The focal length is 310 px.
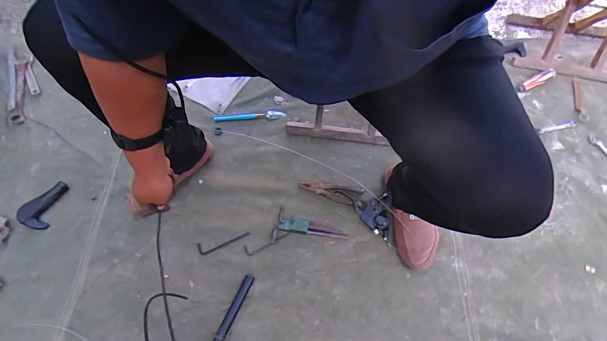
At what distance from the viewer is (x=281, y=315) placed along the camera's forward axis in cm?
65.7

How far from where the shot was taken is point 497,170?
1.233 ft

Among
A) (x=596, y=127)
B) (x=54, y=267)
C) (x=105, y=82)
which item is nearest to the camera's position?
(x=105, y=82)

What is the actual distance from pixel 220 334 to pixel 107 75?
0.538m

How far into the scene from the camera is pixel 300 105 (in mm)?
906

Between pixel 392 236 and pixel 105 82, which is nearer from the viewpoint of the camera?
pixel 105 82

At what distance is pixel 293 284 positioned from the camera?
695mm

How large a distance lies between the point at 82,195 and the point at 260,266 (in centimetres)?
48.9

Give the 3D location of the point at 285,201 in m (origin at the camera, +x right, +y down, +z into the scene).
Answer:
(-0.045, 0.079, 0.783)

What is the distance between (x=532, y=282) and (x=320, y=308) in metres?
0.484

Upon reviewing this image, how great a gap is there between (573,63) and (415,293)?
2.905ft

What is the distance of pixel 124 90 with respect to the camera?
14.97 inches

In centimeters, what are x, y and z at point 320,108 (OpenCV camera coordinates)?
(4.6, -16.5, 82.4)

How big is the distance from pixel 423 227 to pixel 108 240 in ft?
2.431

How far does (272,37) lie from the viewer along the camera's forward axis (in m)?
0.264

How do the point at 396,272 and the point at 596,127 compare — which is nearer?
the point at 396,272

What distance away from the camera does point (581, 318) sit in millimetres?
664

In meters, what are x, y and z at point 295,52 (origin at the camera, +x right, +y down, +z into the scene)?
(-0.007, -0.105, 0.274)

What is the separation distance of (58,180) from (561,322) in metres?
1.203

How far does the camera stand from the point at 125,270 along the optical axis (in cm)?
71.6

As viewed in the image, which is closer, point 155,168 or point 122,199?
point 155,168

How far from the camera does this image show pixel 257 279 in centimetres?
69.2

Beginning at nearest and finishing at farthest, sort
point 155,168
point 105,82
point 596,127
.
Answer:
point 105,82 < point 155,168 < point 596,127
